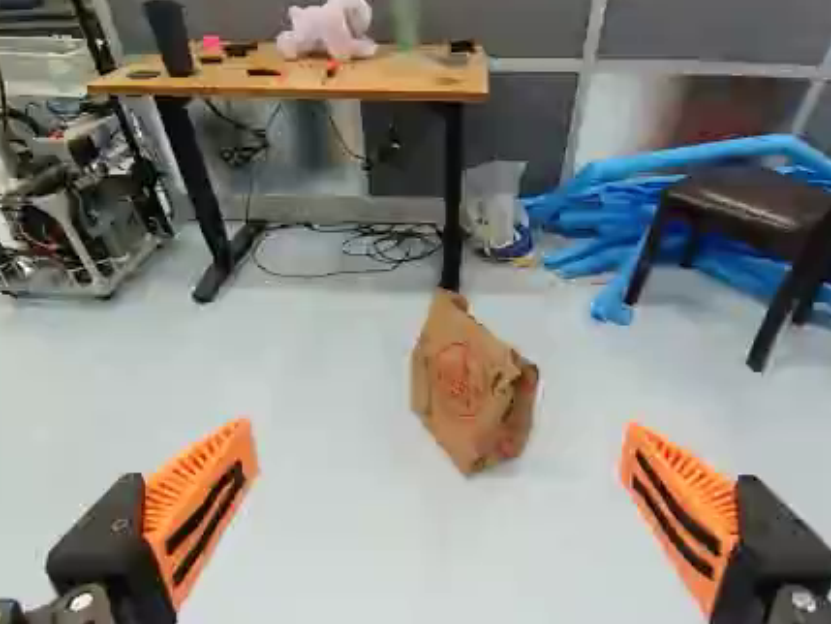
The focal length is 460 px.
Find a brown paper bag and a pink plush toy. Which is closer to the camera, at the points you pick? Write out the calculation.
Brown paper bag: at (473, 386), depth ≈ 108.9 cm
Pink plush toy: at (336, 26), depth ≈ 131.5 cm
Comparison: 108.9 < 131.5
Closer to the camera: brown paper bag
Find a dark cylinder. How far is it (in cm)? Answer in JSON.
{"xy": [163, 12], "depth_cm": 116.4}
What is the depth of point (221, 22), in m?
1.579
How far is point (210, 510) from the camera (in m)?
0.145
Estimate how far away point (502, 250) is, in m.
1.799
